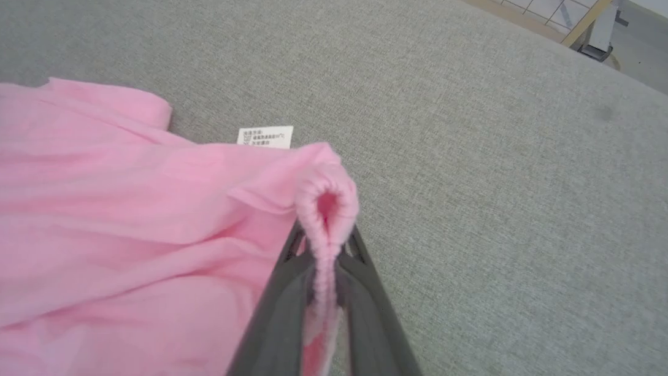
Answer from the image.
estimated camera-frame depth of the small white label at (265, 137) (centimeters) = 18.2
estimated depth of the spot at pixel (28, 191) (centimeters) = 15.0
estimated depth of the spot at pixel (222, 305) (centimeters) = 13.9
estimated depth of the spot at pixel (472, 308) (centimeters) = 15.0
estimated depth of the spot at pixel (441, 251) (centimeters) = 16.1
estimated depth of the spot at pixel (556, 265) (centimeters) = 16.2
